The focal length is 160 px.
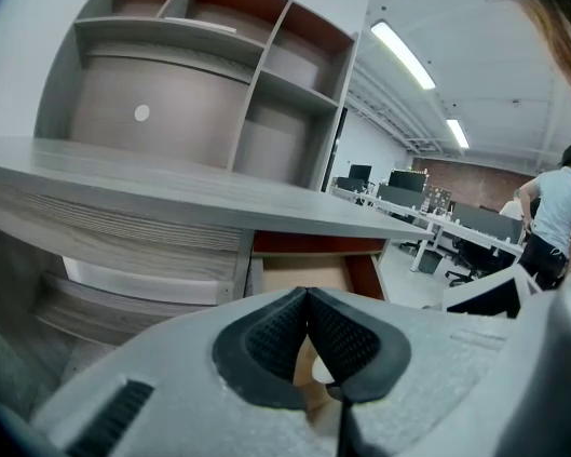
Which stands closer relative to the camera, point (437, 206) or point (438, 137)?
point (437, 206)

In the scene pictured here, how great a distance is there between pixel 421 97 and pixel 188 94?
3.69m

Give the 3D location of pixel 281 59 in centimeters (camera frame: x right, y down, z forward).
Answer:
(-3.3, -55.0, 37.4)

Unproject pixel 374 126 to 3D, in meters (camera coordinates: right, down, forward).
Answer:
(2.279, -2.638, 3.349)

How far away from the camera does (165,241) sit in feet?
0.41

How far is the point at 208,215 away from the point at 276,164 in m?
0.48

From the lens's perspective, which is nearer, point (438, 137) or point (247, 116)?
point (247, 116)

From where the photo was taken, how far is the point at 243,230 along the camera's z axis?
0.474 ft

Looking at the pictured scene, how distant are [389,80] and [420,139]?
7.610ft

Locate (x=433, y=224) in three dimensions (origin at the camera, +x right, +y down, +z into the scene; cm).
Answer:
(183.1, -0.3, 155.2)

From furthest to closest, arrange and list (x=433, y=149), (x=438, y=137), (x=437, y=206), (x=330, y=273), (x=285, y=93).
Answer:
(x=433, y=149) > (x=438, y=137) > (x=437, y=206) > (x=285, y=93) > (x=330, y=273)

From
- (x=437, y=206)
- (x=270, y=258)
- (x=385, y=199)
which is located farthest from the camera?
(x=385, y=199)

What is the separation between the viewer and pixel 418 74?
1033 millimetres

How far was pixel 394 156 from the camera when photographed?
387.0cm

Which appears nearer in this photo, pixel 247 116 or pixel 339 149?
pixel 247 116

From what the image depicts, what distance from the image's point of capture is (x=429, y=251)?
1.85 m

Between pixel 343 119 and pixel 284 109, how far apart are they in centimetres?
363.5

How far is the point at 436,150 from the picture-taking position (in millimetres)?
3302

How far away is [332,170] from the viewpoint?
3541 millimetres

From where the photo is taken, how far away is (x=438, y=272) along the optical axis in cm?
184.7

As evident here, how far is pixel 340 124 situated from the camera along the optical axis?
3.14 metres

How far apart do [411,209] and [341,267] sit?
228.4 centimetres

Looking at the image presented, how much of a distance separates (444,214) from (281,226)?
7.996 feet
